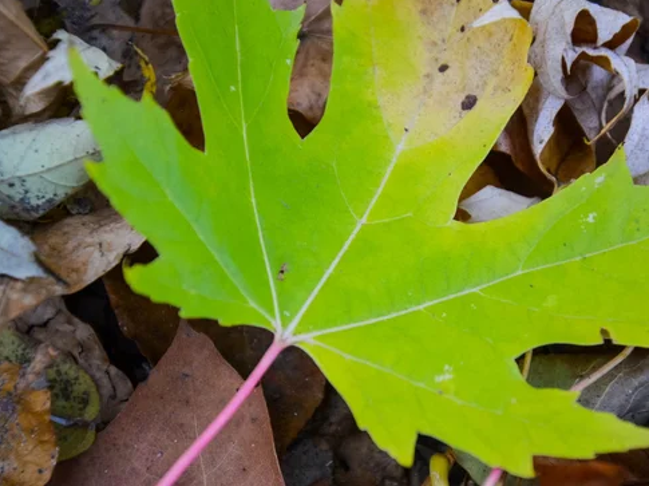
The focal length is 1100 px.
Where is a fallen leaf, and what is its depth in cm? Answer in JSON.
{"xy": [624, 379], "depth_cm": 20.2}
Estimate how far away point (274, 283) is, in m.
0.177
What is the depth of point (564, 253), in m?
0.175
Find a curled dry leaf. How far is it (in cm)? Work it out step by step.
Pixel: (582, 83)
Opposite edges: (560, 182), (585, 0)
Size in the image = √((585 − 560)² + (182 − 0)²) = 184 px
Real size ≈ 3.3 cm
Distance from the camera = focal length × real size / size in the image = 1100 × 3.3 / 184 = 19.7 cm
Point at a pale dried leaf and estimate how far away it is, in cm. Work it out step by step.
Pixel: (71, 257)
Opposite edges: (6, 301), (126, 221)
Size in the image = √((126 − 6)² + (301 − 221)²) = 144 px
Real size ≈ 2.5 cm
Distance from the camera = focal length × real size / size in the image = 1100 × 2.5 / 144 = 19.1 cm
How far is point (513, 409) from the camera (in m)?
0.167
